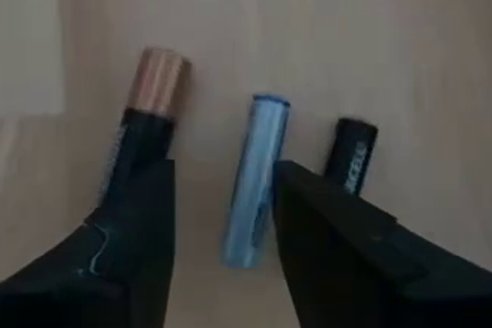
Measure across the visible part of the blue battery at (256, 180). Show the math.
Real size ≈ 4.3 cm
Edge pixels: (239, 267), (273, 96)
Apparent size = sqrt((273 - 239)^2 + (267 - 96)^2) = 174 px
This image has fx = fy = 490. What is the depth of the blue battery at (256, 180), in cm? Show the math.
Distance = focal length * real size / apparent size = 490 * 4.3 / 174 = 12.1 cm
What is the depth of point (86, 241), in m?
0.07
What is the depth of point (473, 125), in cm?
12.5
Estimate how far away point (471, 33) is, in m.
0.13
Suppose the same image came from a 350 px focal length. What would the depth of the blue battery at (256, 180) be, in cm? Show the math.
Distance = focal length * real size / apparent size = 350 * 4.3 / 174 = 8.6 cm
